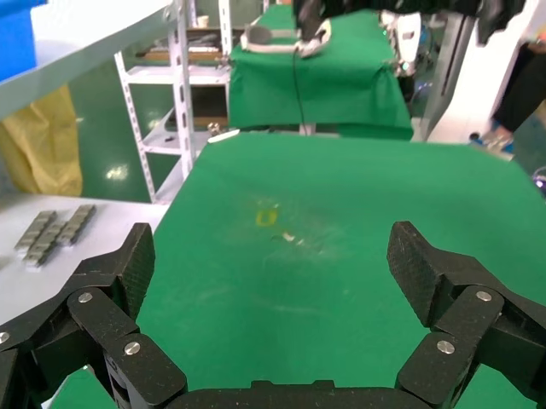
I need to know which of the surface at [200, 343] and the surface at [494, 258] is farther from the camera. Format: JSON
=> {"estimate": "surface at [494, 258]"}
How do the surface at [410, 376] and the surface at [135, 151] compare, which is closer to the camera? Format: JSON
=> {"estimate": "surface at [410, 376]"}
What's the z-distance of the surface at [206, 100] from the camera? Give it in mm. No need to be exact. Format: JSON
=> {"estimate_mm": 1992}
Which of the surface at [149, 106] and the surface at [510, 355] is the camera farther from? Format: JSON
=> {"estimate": "surface at [149, 106]"}
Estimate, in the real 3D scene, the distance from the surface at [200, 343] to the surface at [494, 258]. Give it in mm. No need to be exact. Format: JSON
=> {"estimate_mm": 408}
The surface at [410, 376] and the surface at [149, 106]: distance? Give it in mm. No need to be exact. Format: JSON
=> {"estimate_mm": 2980}
